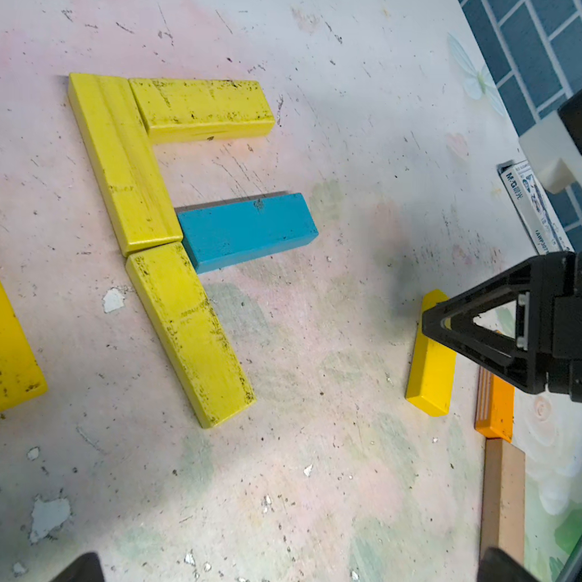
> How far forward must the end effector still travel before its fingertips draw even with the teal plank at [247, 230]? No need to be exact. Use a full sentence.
Depth-wise, along the approach, the teal plank at [247, 230] lies in front of the fingers by 16 cm.
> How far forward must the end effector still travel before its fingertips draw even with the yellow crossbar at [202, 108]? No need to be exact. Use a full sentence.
Depth-wise, along the approach, the yellow crossbar at [202, 108] lies in front of the fingers by 20 cm.
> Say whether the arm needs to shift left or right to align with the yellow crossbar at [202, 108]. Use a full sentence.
Relative to my fingers, the yellow crossbar at [202, 108] is on my left.
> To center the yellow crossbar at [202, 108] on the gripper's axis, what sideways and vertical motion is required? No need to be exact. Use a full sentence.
The alignment correction needed for the yellow crossbar at [202, 108] in the tool frame is 5 cm left and 10 cm up.
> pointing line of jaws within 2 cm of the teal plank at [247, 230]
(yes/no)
no
